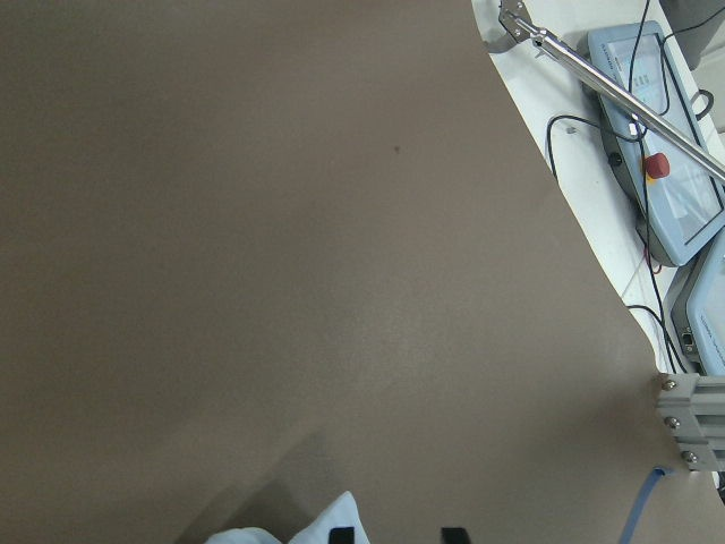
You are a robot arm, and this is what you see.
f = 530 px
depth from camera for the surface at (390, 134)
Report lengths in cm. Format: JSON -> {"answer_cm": 27.0}
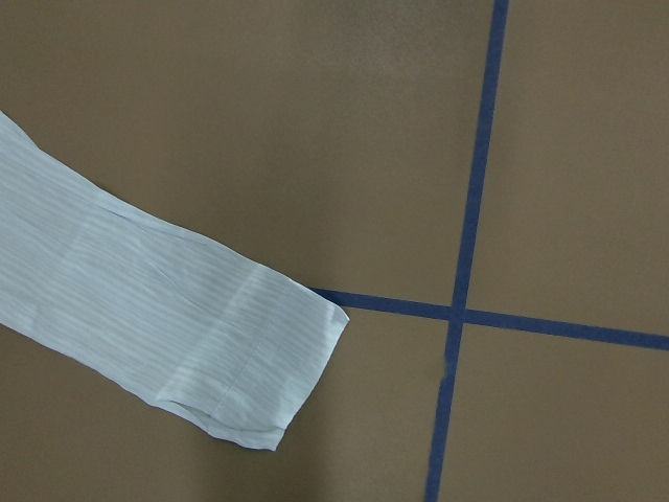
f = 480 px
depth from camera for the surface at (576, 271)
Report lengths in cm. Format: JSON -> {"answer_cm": 33.2}
